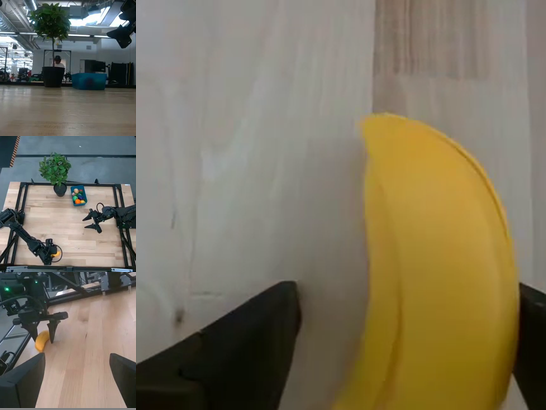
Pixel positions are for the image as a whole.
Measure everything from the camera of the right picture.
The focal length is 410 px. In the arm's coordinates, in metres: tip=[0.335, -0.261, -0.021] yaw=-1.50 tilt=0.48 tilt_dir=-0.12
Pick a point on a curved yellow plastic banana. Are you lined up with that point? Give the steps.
Curved yellow plastic banana: at (433, 287)
Spot straight below the gripper: (386, 299)
Error right in the picture: about 0.006 m
Error up in the picture: about 0.003 m
Picture right, in the arm's axes = (cos(yaw), sin(yaw)) = (cos(-1.50), sin(-1.50)) = (0.071, -0.997)
Picture up, in the arm's axes = (-sin(yaw), cos(yaw)) = (0.997, 0.071)
Move = error right * picture right + error up * picture up = 0.006 * (0.071, -0.997) + 0.003 * (0.997, 0.071) = (0.003, -0.006) m
Goal = tip + move = (0.335, -0.261) + (0.003, -0.006) = (0.338, -0.267) m
Length of the move = sqrt(0.003^2 + (-0.006)^2) = 0.007 m
Lined up (within 0.02 m)? 0.007 < 0.02, so yes
